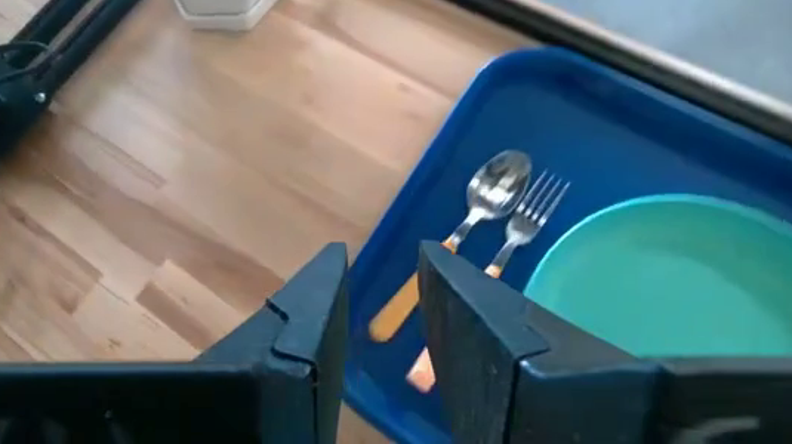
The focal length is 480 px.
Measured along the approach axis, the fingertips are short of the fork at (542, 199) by 28.1 cm.
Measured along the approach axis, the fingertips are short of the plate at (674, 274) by 22.8 cm.
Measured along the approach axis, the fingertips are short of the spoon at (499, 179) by 28.3 cm.
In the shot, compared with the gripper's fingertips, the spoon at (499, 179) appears higher.
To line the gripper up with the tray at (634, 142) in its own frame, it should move 24.5 cm right and 6.1 cm down.
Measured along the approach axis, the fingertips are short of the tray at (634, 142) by 30.7 cm.
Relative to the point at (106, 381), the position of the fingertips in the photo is higher.
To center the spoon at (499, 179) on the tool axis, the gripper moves 12.2 cm right and 8.7 cm down.
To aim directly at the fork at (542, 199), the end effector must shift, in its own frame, down.
